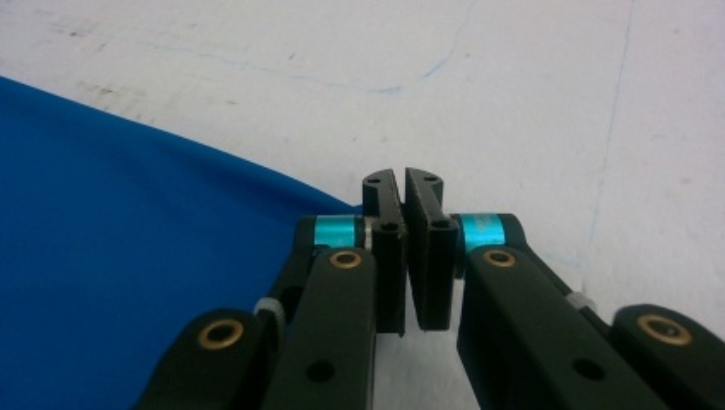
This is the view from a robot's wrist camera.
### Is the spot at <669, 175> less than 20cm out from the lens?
yes

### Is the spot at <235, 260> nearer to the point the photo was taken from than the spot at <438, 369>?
no

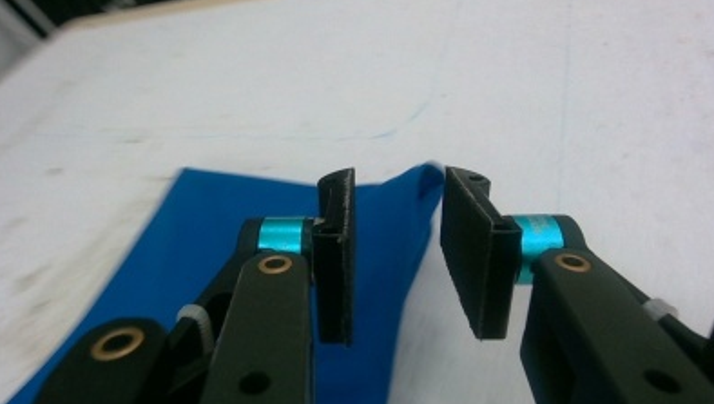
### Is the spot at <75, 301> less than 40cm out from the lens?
yes

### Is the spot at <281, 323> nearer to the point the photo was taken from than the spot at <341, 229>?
yes

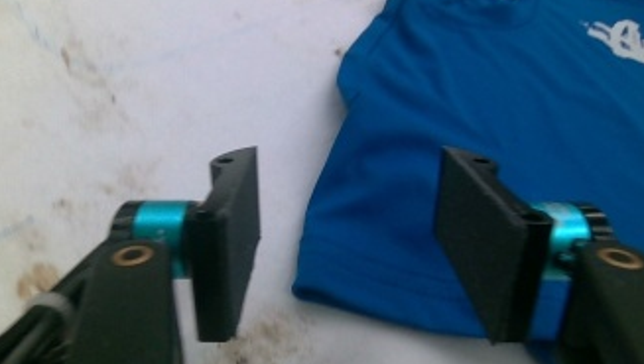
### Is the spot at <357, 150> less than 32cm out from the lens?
yes

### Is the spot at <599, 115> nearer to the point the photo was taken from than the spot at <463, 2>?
yes

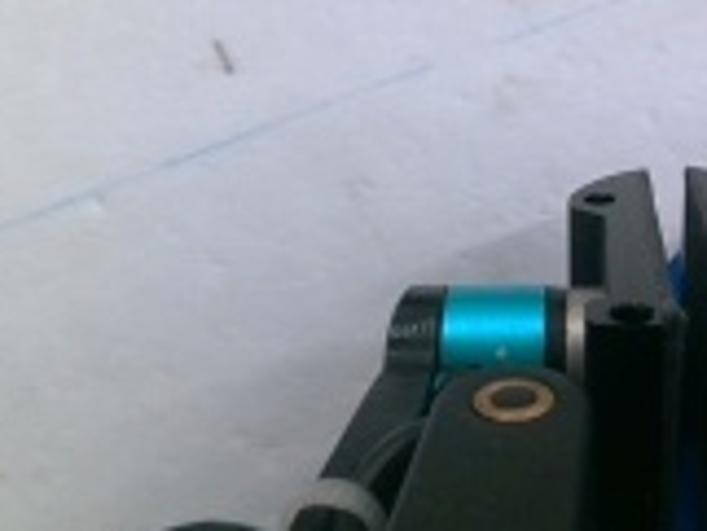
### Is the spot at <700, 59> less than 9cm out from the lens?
no

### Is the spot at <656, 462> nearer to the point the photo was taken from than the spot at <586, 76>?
yes

